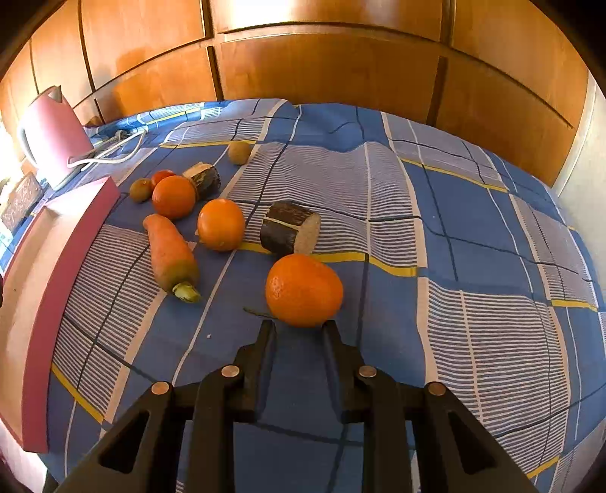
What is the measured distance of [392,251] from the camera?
5.90 inches

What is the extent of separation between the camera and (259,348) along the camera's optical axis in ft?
0.31

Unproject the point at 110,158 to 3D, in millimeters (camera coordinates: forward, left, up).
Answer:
(295, 349, 197)

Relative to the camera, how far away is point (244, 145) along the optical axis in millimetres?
221

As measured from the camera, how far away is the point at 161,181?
0.17 m

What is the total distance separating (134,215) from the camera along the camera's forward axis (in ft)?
0.63

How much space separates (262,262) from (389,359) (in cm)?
9.9

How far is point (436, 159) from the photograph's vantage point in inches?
9.03

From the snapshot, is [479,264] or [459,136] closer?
[479,264]

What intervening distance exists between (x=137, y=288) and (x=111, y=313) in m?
0.03

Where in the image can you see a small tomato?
[162, 175]

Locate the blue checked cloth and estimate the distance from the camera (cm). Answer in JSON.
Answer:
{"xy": [474, 247], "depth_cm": 15.8}

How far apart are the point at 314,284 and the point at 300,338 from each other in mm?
34

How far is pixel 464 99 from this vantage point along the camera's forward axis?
0.24 meters

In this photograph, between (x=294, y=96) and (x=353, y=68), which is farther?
(x=294, y=96)

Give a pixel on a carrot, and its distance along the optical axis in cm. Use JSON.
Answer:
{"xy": [171, 254], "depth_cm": 12.8}

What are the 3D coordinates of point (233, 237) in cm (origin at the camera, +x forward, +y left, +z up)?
(15.0, 4.3, 1.7)

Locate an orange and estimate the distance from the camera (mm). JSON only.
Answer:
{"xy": [303, 290], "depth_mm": 108}

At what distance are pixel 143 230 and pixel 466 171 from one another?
36.7 centimetres

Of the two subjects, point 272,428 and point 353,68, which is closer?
point 272,428

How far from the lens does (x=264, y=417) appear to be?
96mm
